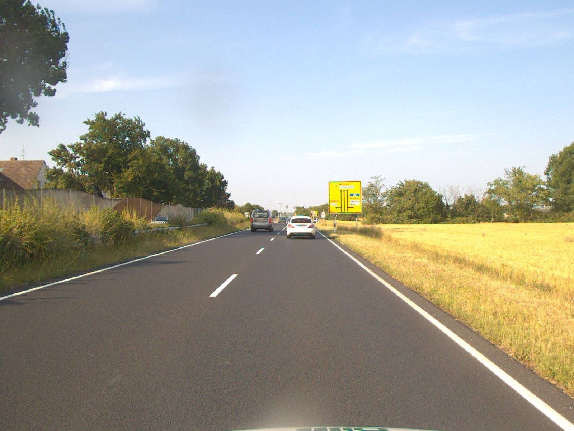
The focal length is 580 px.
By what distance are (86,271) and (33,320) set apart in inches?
303

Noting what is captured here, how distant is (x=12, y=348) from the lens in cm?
676

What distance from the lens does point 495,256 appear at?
901 inches

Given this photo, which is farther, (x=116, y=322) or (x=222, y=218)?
(x=222, y=218)

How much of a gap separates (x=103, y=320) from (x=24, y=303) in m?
2.55

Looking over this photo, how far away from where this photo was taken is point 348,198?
61.1m

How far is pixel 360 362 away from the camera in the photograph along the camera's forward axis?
6.20 metres

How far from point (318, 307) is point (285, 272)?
605cm

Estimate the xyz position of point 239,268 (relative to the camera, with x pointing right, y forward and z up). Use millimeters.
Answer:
(-1347, 16703, -1450)

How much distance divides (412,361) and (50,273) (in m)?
10.8

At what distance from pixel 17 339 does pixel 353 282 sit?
796 centimetres

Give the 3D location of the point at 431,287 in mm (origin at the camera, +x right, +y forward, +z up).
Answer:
(3033, 12026, -1443)

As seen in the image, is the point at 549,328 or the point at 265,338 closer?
the point at 265,338

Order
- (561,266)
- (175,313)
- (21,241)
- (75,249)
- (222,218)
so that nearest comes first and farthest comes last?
(175,313) < (21,241) < (75,249) < (561,266) < (222,218)

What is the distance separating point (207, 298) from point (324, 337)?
3.76m

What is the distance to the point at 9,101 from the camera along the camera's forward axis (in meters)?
35.0

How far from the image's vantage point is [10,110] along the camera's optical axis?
1474 inches

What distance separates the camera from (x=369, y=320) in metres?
8.56

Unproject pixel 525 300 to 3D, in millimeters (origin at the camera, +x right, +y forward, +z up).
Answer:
(4475, 10698, -1512)

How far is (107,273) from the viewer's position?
15.1 m

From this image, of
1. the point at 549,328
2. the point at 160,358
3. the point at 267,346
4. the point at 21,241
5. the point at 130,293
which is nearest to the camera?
the point at 160,358

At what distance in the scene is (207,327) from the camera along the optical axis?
7892mm

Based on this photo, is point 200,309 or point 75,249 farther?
point 75,249
